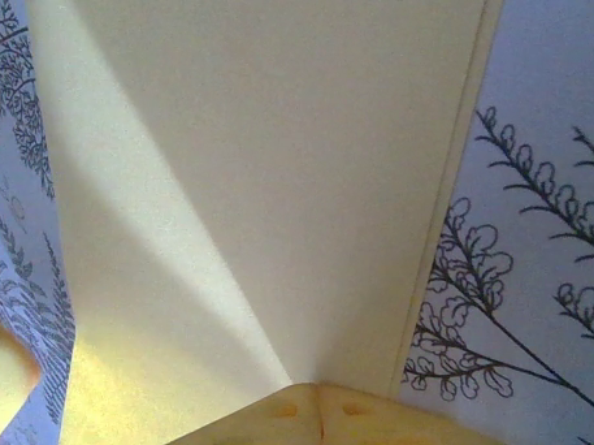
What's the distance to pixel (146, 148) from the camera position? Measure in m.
about 0.101m
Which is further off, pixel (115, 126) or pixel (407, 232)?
pixel (115, 126)
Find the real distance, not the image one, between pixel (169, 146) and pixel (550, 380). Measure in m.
about 0.074m
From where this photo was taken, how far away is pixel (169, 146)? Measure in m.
about 0.096m
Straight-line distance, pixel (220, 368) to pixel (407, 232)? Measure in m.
about 0.062m
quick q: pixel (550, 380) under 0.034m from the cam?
no
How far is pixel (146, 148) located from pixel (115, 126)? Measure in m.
about 0.011m
